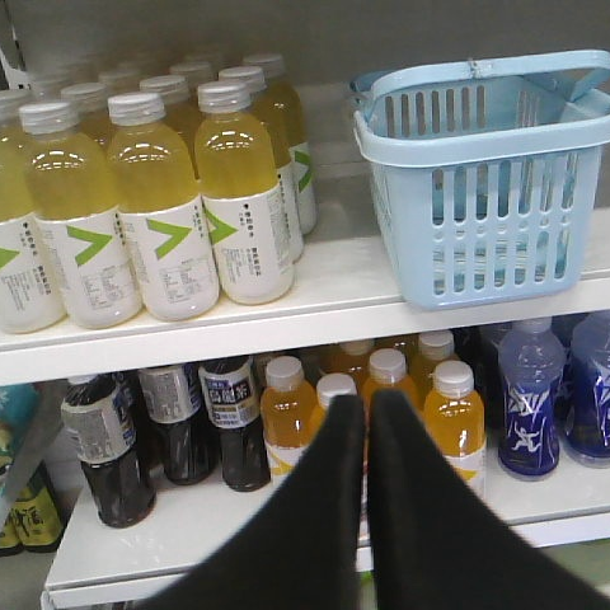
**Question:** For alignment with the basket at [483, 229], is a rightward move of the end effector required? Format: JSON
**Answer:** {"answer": true}

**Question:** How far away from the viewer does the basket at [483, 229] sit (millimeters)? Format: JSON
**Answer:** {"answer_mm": 482}

